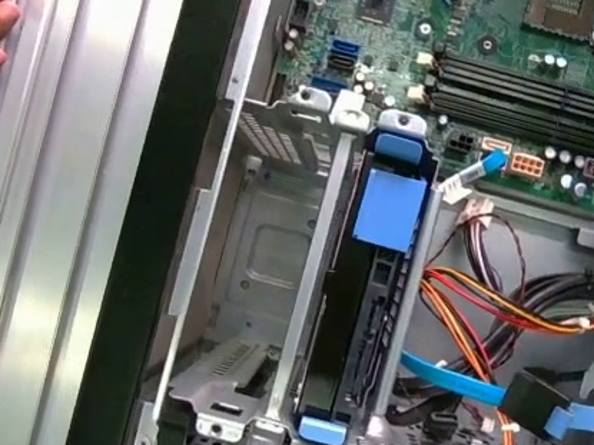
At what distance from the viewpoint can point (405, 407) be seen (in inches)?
11.44

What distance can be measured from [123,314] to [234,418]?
56 mm

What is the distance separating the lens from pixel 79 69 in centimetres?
38.1

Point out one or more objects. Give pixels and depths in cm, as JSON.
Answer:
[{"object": "disk", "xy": [362, 318], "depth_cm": 20.5}, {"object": "motherboard", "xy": [527, 32], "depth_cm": 34.0}, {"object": "drive cage", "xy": [248, 262], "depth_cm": 36.1}]

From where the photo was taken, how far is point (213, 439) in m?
0.203

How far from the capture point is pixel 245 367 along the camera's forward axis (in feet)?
0.916

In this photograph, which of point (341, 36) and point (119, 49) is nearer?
point (341, 36)

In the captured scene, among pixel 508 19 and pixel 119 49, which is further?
pixel 119 49

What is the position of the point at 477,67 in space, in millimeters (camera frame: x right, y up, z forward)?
(108, 92, 336)

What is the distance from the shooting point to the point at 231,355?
299mm

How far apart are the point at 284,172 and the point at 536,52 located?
6.73 inches

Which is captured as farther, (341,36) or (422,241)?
(341,36)

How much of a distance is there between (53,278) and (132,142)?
102 millimetres

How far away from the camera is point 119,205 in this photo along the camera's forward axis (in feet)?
1.232

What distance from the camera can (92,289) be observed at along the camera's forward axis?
0.374 metres

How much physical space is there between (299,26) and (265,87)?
0.041 meters

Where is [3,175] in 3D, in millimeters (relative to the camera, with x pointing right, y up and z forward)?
(-189, 30, 382)

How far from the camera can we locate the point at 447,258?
0.348 metres
